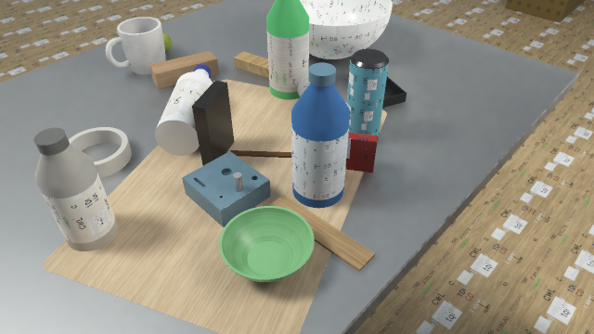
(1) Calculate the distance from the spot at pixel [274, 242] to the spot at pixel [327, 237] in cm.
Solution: 6
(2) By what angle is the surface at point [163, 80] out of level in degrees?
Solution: 90
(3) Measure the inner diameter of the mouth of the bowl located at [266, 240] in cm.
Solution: 10
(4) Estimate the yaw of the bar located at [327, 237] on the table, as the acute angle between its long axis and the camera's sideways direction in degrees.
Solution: 43
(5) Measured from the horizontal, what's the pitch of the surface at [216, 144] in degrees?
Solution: 90
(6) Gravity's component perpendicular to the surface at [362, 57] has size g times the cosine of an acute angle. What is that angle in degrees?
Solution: 1
